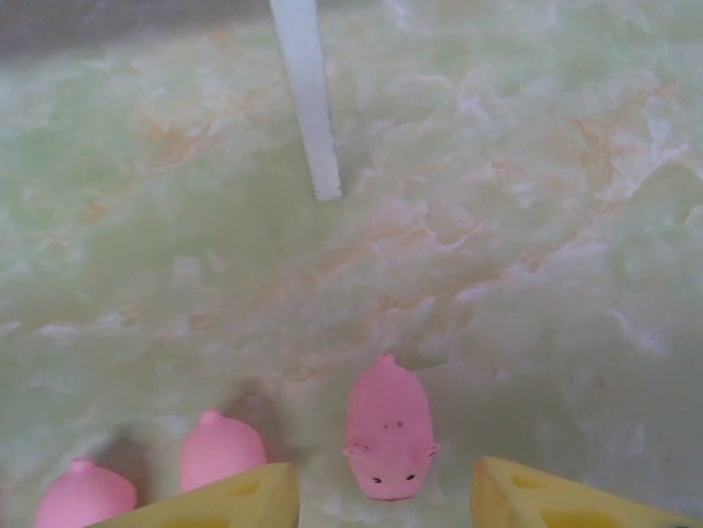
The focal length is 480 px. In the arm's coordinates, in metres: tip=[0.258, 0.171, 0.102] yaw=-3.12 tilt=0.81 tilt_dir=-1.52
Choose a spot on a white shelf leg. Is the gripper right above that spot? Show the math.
White shelf leg: at (305, 98)
Where the gripper would land: (391, 484)
Error right in the image ≈ -0.024 m
Error up in the image ≈ 0.119 m
Image right, in the arm's axes = (cos(yaw), sin(yaw)) = (cos(-3.12), sin(-3.12)) = (-1.000, -0.022)
Image up, in the arm's axes = (-sin(yaw), cos(yaw)) = (0.022, -1.000)
Move = error right × image right + error up × image up = -0.024 × (-1.000, -0.022) + 0.119 × (0.022, -1.000) = (0.027, -0.118) m
Goal = tip + move = (0.258, 0.171) + (0.027, -0.118) = (0.285, 0.053) m
Distance to move = √(0.027² + (-0.118)²) = 0.121 m
Lined up (within 0.02 m)? 0.121 ≥ 0.02, so no
